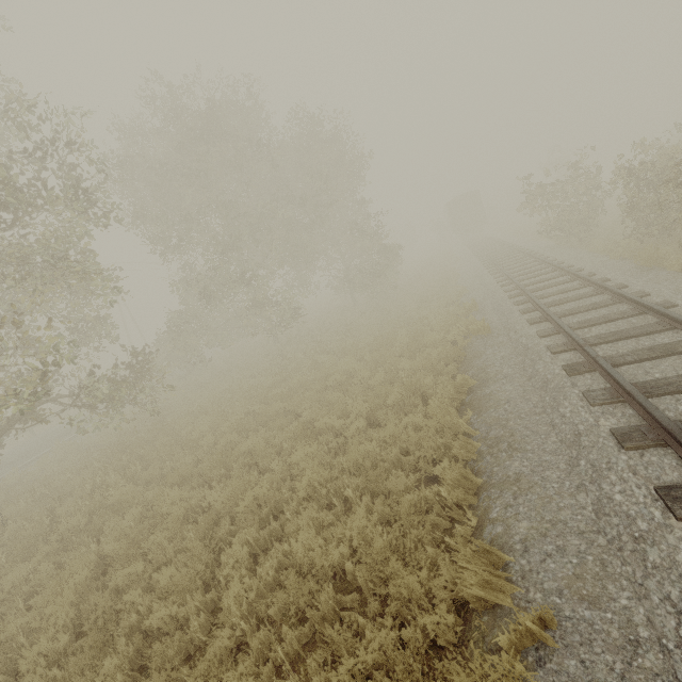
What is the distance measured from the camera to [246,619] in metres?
4.46

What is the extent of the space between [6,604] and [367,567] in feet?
23.9

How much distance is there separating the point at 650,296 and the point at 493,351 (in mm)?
3549

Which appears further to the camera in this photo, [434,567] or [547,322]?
[547,322]

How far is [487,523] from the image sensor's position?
164 inches

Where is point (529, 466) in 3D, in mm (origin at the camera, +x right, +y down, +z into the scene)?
(2506, 1668, 4543)

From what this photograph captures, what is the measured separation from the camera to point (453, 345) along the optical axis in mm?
10906

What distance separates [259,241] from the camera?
18609mm

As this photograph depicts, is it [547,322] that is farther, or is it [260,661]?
[547,322]

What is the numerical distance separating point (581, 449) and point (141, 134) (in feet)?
72.7

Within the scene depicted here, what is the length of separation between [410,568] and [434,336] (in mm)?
7809

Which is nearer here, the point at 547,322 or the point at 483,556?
the point at 483,556

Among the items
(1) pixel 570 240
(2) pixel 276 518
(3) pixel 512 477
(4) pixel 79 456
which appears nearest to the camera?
(3) pixel 512 477

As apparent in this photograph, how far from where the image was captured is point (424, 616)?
355 cm

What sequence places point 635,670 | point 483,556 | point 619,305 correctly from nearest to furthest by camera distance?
point 635,670, point 483,556, point 619,305

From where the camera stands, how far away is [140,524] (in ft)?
24.7

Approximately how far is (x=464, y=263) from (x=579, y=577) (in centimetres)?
2321

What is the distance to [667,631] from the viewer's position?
8.25ft

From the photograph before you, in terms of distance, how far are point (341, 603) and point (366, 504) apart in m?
1.38

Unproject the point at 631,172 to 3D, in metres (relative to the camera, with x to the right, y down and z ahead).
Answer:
(10.25, -5.96, 12.03)

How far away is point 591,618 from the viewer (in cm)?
278

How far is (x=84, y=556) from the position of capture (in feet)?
20.6

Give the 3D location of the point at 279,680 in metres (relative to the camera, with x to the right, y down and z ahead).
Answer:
(-0.63, 3.51, 3.53)
